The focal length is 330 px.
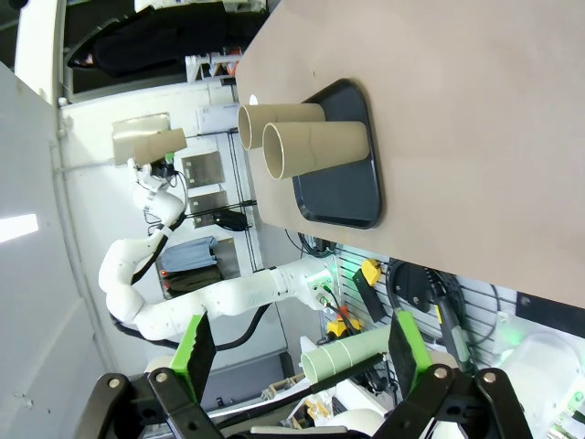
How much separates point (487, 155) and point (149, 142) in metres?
0.876

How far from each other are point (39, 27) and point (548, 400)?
17.257 feet

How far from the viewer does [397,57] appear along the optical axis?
40.8cm

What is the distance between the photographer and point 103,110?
372.3 centimetres

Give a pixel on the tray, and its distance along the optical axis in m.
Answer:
[343, 196], 0.638 m

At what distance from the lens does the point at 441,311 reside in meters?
0.579

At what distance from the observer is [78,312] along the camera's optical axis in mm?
3263

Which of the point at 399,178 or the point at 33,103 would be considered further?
the point at 33,103

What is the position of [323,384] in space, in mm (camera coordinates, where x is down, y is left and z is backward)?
(351, -63, -685)

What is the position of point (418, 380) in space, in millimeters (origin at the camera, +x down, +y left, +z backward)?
(50, -41, -96)

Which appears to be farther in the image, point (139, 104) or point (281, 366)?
point (281, 366)

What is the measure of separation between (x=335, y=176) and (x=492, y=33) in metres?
0.417

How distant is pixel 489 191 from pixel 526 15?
203mm

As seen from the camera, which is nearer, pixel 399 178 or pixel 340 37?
pixel 399 178

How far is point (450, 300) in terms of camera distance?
0.573 m

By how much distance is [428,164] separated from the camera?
0.412m

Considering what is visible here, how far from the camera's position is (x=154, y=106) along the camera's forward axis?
12.994 ft

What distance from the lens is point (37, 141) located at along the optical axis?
2829mm
